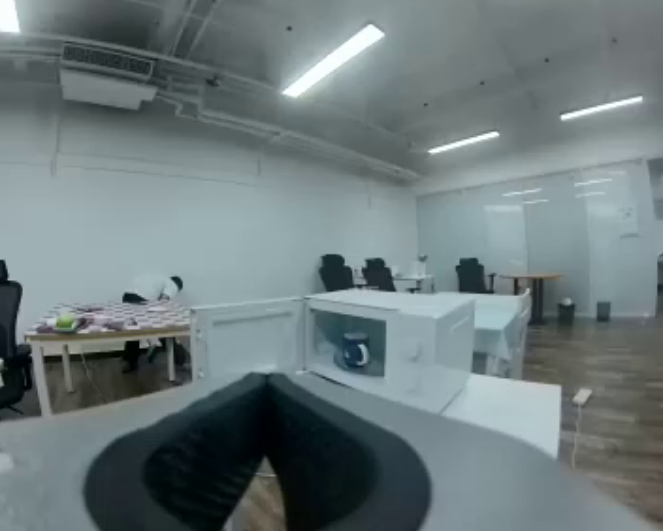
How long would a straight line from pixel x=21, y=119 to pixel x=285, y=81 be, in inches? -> 145.6 inches.
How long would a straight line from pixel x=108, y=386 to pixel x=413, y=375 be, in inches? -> 106.2 inches.
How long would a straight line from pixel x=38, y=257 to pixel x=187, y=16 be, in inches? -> 116.7 inches.
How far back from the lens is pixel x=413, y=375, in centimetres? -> 67.6 centimetres.
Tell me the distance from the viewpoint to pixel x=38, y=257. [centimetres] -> 205.0 centimetres.
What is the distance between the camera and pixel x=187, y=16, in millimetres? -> 1802 millimetres.
